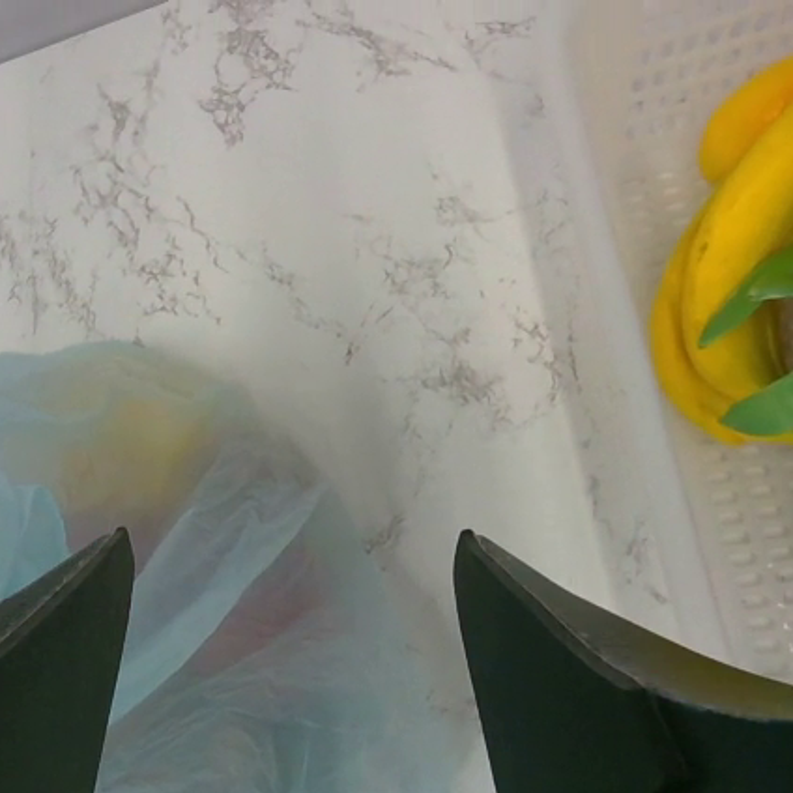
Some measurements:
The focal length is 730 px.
<question>If the basket at (707, 522) gets towed away from the middle of the image, which side goes last, right or left?</question>
<answer>left</answer>
<question>If the wrist turned the camera away from the basket at (707, 522), would it be turning right or left?</question>
<answer>left</answer>
